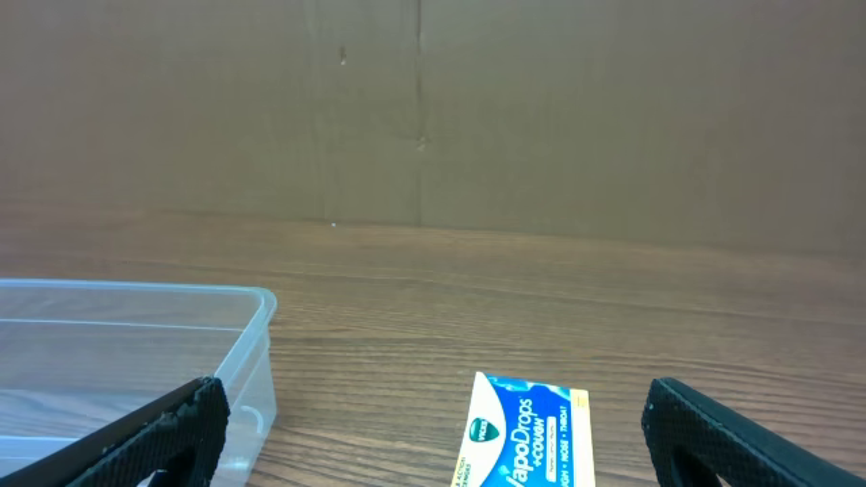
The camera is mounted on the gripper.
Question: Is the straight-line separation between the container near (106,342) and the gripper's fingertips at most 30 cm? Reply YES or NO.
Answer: NO

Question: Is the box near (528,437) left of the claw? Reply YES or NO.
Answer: NO

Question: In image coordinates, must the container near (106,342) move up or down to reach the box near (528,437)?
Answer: down

